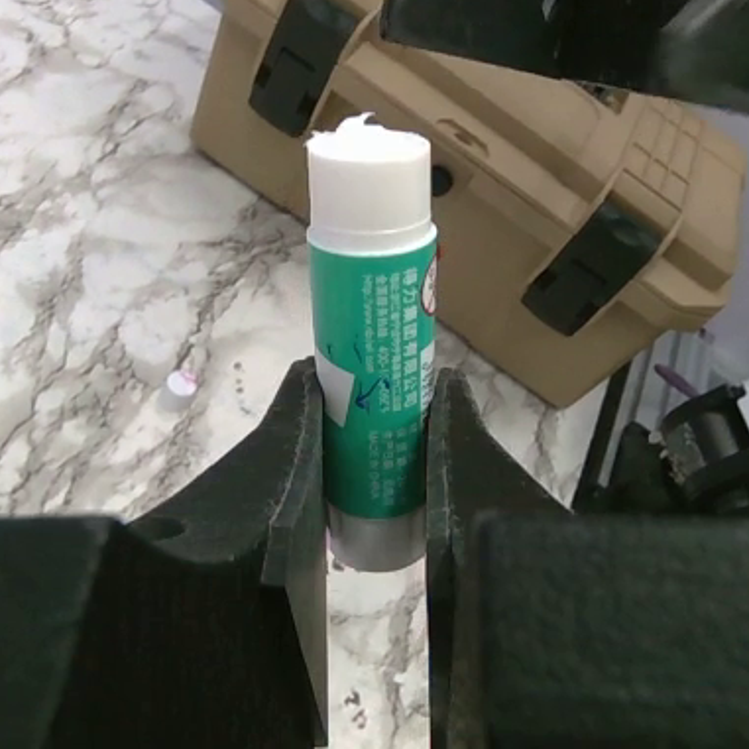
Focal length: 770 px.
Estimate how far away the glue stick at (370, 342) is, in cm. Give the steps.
Physical size ≈ 1.8 cm
Edge pixels: (315, 344), (433, 341)
Size in pixels = √((433 - 315)² + (344 - 341)²) = 118 px
Depth = focal length × physical size / size in pixels = 770 × 1.8 / 118 = 11.7 cm
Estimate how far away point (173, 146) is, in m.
0.672
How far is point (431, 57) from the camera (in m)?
0.545
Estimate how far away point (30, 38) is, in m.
0.674
